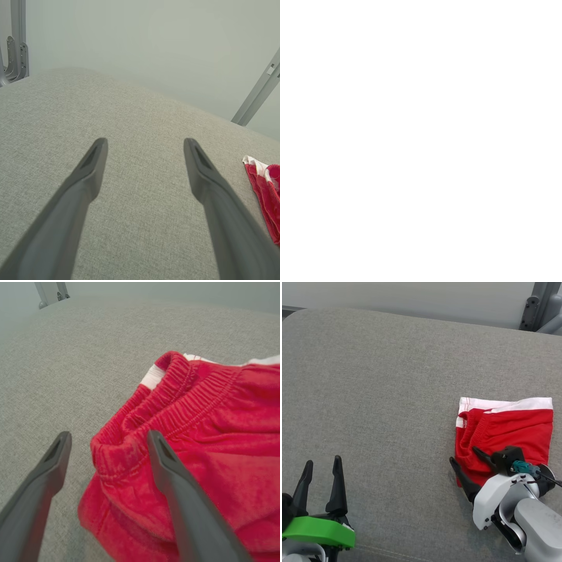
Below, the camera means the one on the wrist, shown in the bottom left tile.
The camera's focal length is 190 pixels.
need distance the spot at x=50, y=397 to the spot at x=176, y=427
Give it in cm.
12.9 centimetres
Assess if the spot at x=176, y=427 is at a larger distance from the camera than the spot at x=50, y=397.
nope
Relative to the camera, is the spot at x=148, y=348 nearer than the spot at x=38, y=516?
nope
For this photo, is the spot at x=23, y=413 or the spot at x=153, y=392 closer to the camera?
the spot at x=153, y=392
